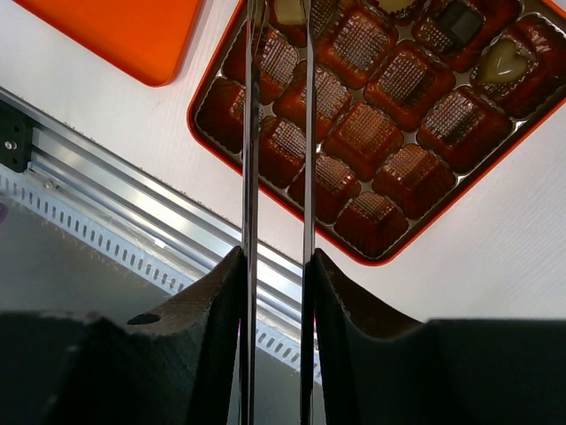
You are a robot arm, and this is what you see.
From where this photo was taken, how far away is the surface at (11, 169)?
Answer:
386 millimeters
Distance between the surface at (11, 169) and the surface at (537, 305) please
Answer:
544 millimeters
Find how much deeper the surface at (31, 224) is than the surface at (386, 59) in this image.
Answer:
192 millimeters
